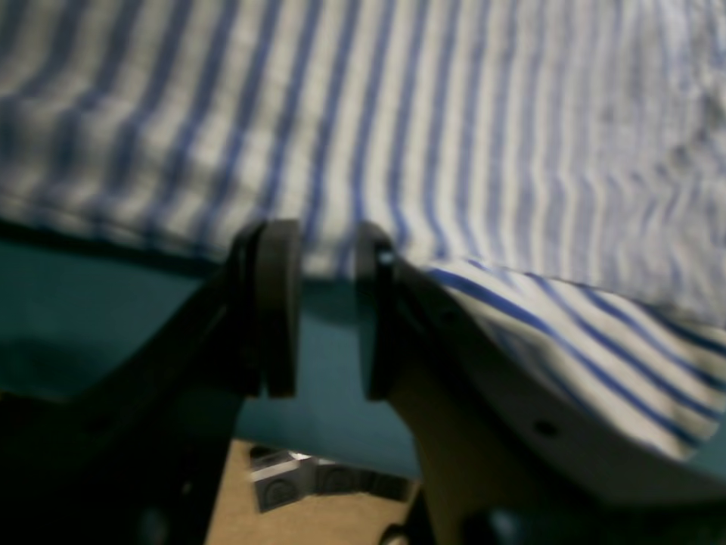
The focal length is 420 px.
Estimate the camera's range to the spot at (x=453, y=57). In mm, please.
From the viewpoint of this photo, the spot at (x=453, y=57) is 212 millimetres away.
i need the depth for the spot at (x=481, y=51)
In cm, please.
Looking through the camera, the spot at (x=481, y=51) is about 21.9 centimetres away.
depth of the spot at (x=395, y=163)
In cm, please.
Looking through the camera, the spot at (x=395, y=163) is about 19.1 centimetres away.
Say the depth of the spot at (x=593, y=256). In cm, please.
From the lens, the spot at (x=593, y=256) is about 23.6 centimetres away.
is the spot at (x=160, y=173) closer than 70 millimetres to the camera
no
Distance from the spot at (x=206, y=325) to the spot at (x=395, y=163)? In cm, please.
Going straight from the spot at (x=395, y=163) to the spot at (x=206, y=325) covers 13.7 centimetres.
